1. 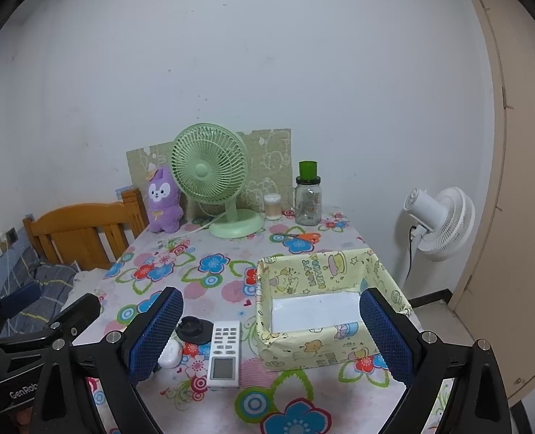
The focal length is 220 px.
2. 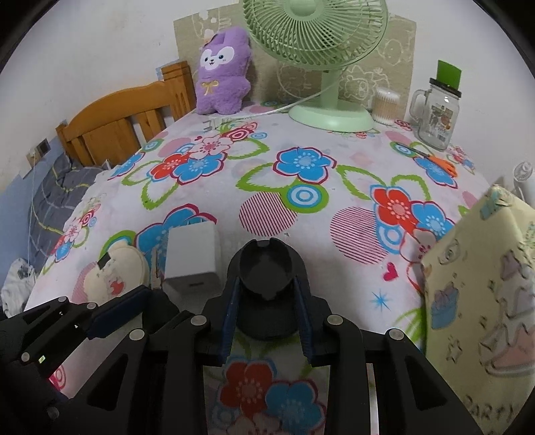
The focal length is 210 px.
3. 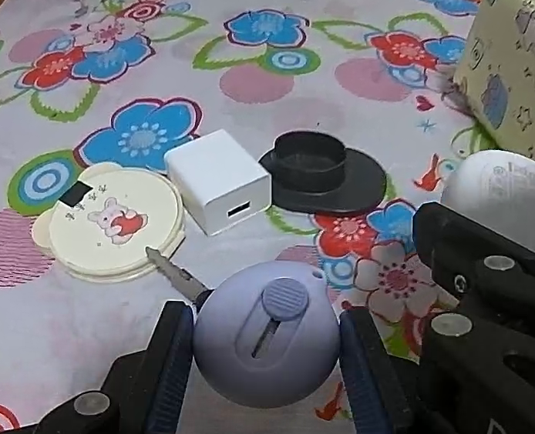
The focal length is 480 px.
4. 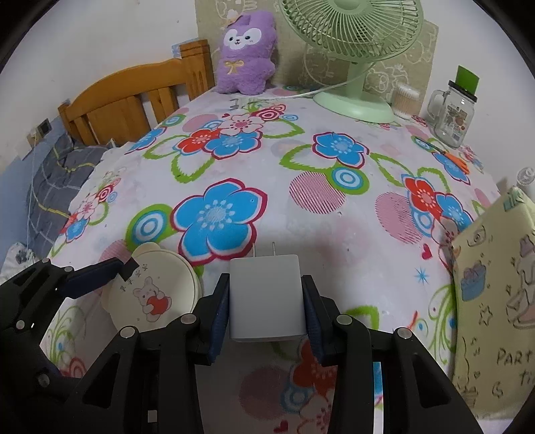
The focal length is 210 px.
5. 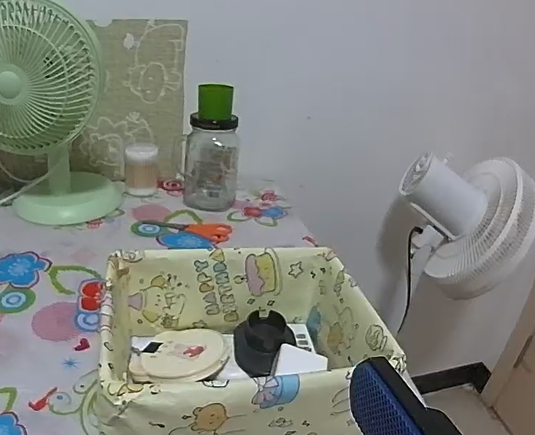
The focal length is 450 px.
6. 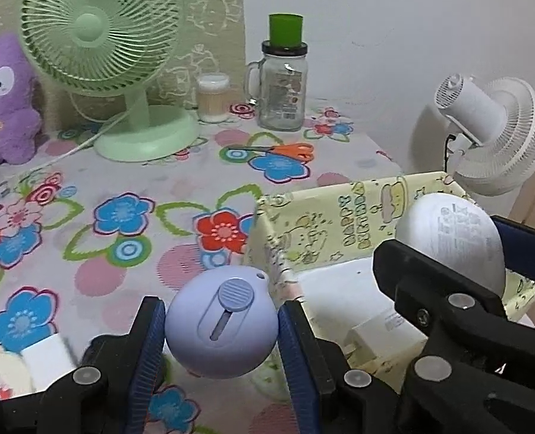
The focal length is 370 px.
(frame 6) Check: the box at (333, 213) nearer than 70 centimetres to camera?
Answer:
yes
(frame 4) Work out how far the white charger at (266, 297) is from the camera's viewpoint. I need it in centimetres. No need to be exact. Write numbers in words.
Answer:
ten centimetres
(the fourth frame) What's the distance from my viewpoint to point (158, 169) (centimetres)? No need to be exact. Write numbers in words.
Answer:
twenty-two centimetres
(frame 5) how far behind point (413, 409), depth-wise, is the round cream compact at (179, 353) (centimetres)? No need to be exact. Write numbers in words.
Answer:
twenty-five centimetres
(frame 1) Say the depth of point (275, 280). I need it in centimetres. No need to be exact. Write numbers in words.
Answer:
thirty-six centimetres
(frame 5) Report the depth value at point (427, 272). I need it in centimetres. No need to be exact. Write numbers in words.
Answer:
eighty-two centimetres
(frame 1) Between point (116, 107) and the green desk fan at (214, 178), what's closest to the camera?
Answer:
the green desk fan at (214, 178)
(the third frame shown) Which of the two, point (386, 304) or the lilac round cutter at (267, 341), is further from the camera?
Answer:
point (386, 304)
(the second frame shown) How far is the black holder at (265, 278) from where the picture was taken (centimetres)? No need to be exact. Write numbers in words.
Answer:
thirteen centimetres
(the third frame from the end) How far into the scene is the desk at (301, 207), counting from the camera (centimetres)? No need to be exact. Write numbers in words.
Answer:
eighteen centimetres
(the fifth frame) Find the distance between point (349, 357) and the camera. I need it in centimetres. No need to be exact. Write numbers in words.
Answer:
thirty-four centimetres
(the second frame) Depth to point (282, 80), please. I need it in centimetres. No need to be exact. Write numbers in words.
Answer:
forty centimetres
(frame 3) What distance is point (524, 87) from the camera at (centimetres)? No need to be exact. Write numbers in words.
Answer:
twenty-three centimetres
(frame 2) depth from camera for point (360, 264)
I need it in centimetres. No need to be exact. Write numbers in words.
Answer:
fifteen centimetres
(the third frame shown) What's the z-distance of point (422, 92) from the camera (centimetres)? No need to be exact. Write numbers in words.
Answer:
thirty-two centimetres
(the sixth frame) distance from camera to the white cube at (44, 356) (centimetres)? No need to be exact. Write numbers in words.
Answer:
twenty-three centimetres
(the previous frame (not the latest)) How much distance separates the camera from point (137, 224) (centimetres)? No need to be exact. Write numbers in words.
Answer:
sixty-one centimetres
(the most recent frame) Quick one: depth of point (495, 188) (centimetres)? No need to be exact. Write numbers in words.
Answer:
sixty-eight centimetres
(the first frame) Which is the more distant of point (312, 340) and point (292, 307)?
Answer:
point (292, 307)
